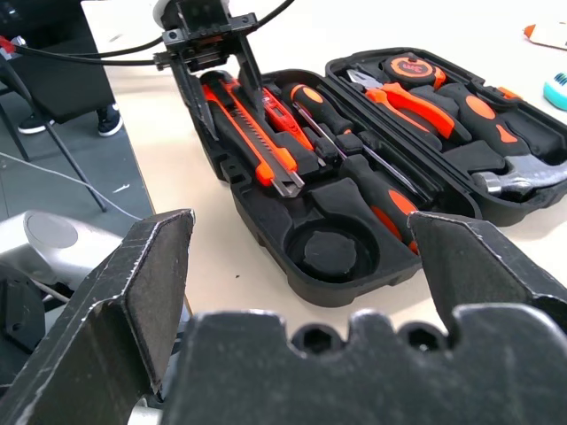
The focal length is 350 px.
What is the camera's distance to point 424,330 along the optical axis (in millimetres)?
51

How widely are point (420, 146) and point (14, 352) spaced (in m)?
0.368

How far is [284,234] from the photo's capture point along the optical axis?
220 millimetres

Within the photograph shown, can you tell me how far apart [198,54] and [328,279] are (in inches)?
7.78

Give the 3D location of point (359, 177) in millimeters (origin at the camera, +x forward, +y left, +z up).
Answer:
(252, -58, 22)

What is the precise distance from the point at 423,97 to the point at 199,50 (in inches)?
8.25

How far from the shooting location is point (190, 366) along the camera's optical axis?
0.045 m

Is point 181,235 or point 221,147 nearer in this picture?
point 181,235

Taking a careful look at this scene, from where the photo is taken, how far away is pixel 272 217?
231 millimetres

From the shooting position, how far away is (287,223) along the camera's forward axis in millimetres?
227

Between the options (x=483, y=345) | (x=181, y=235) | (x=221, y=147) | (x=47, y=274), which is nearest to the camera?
(x=483, y=345)

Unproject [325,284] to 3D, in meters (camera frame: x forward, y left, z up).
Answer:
(0.191, -0.026, -0.042)

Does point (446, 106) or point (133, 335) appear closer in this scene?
point (133, 335)

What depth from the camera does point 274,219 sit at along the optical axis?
0.230 metres

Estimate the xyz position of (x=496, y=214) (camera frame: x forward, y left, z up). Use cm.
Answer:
(24.1, -15.0, -0.5)

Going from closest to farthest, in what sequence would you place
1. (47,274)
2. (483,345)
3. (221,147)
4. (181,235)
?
1. (483,345)
2. (181,235)
3. (221,147)
4. (47,274)

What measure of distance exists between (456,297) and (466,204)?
7.13 inches

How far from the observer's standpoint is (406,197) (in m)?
0.238

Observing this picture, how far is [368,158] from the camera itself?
0.933ft

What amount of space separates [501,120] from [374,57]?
0.160m

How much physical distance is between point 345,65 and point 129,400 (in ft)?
1.285

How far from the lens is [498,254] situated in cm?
6.5
